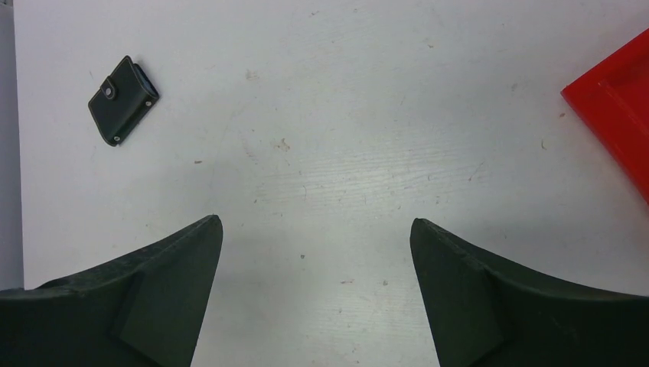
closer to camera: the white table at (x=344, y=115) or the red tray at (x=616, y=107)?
red tray
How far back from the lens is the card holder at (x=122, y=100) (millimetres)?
456
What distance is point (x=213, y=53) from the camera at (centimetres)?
42.5
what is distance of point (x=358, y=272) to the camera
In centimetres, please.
34.6
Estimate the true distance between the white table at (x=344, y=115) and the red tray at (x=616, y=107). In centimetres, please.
22.4
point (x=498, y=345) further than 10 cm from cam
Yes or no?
No
